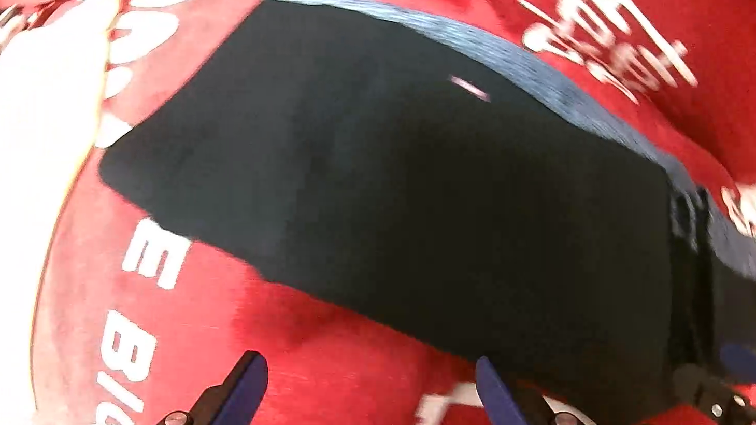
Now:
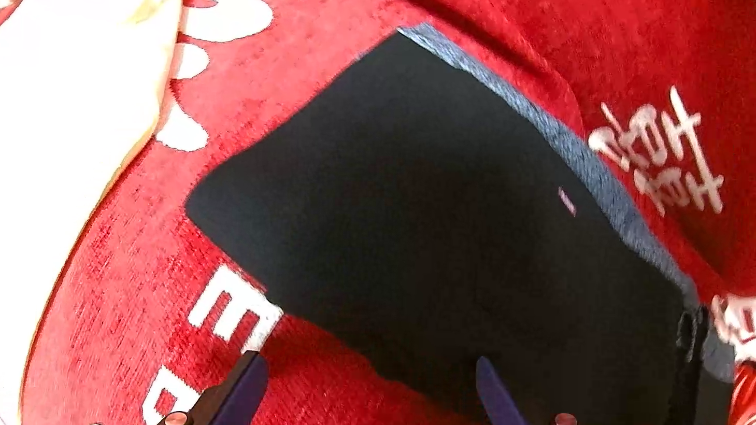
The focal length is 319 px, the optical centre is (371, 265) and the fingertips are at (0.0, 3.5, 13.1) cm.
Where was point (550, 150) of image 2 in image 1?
[428, 41]
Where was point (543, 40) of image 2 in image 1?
out of view
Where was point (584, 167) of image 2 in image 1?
[480, 50]
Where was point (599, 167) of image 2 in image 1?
[511, 50]
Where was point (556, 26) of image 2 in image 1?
out of view
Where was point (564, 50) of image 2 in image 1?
out of view
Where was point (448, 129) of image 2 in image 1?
[308, 64]
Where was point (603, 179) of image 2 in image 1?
[516, 59]
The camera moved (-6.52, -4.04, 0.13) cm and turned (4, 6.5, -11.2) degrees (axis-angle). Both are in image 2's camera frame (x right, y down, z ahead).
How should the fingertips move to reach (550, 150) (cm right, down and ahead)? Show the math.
Match in image 1: (428, 41)
Lens distortion: too large to triangulate
Depth ~ 16.3 cm
Right of the camera ~ 10.9 cm
Down from the camera ~ -7.0 cm
From the fingertips = (right, down, depth) - fingertips = (10.9, -7.0, 16.3) - (0.0, 3.5, 13.1) = (10.9, -10.5, 3.2) cm
If I closed now, would that point be between the fingertips? no
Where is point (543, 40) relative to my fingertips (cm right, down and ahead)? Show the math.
Match in image 1: out of view, so can't triangulate
Depth ~ 18.0 cm
Right of the camera ~ 13.8 cm
Down from the camera ~ -18.1 cm
From the fingertips = (right, down, depth) - fingertips = (13.8, -18.1, 18.0) - (0.0, 3.5, 13.1) = (13.8, -21.6, 4.9) cm
If I closed now, would that point be between the fingertips? no
